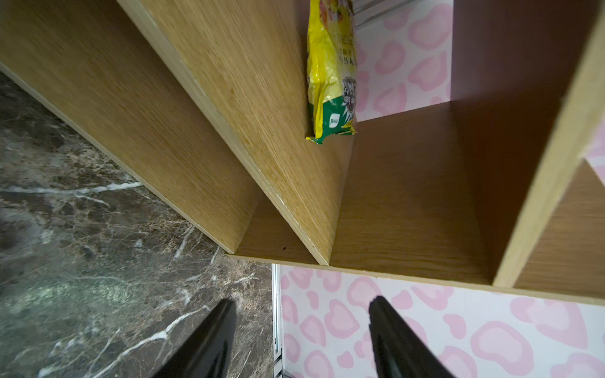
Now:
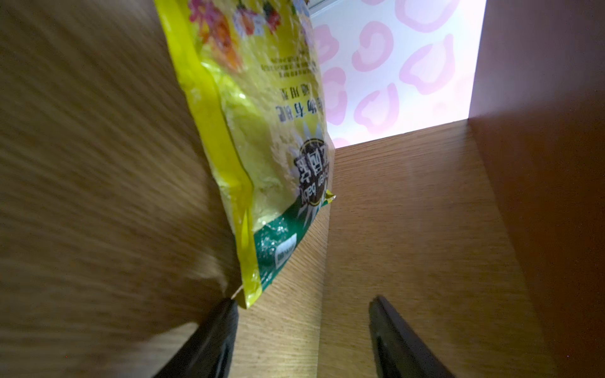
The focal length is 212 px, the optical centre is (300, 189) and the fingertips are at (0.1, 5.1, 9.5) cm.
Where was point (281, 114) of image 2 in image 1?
[338, 56]
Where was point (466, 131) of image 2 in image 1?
[448, 108]
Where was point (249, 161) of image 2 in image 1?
[327, 67]
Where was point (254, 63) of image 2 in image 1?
[331, 33]
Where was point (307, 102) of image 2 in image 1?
[350, 58]
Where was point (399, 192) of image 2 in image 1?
[398, 142]
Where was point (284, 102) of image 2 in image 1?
[340, 54]
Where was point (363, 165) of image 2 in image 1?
[377, 130]
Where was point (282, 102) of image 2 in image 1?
[340, 54]
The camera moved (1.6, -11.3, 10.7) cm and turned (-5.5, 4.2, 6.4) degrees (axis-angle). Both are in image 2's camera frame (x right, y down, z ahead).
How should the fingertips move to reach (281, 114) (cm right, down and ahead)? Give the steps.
Same point in image 1: (338, 56)
Lens distortion: small, but non-square pixels can throw off triangulation
Depth ≈ 8.8 cm
Right of the camera ≈ -0.8 cm
Down from the camera ≈ -2.9 cm
From the fingertips = (right, down, depth) − fingertips = (-0.8, -2.9, 8.8) − (0.1, 5.1, 9.5) = (-0.9, -8.0, -0.7) cm
Would the fingertips close on that exact spot? no
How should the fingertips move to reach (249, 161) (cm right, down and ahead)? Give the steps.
Same point in image 1: (327, 67)
Lens distortion: small, but non-square pixels can throw off triangulation
Depth ≈ 7.7 cm
Right of the camera = (x − centre x) × depth ÷ focal length = (249 − 300) × 7.7 ÷ 212 = -1.9 cm
Down from the camera = (y − centre y) × depth ÷ focal length = (161 − 189) × 7.7 ÷ 212 = -1.0 cm
From the fingertips = (right, down, depth) − fingertips = (-1.9, -1.0, 7.7) − (0.1, 5.1, 9.5) = (-2.0, -6.1, -1.8) cm
Would the fingertips close on that exact spot? no
